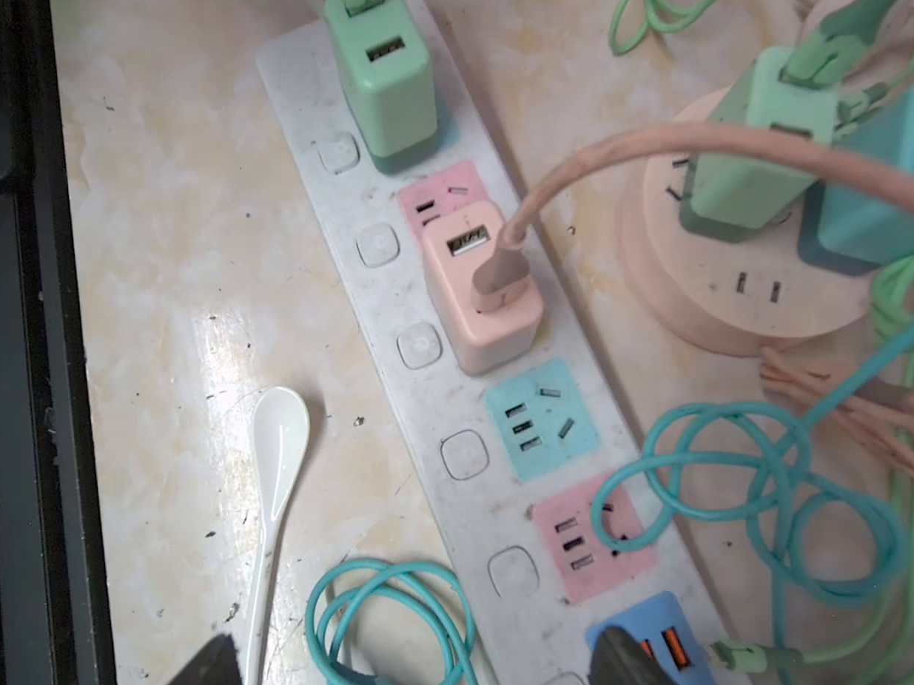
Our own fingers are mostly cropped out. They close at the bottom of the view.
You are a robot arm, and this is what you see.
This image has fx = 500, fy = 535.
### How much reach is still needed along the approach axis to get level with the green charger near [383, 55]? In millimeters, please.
129mm

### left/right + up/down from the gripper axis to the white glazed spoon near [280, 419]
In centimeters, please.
5.4cm to the left, 2.1cm down

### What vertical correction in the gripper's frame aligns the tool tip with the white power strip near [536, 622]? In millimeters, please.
62mm down

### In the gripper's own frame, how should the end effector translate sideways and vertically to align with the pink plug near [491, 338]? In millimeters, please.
24mm to the right, 32mm up

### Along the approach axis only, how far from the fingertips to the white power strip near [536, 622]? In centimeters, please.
5.5cm

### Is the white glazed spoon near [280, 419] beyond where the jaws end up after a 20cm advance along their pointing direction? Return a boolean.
false

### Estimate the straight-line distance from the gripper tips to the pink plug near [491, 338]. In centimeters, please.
8.1cm

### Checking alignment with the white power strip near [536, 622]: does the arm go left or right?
right

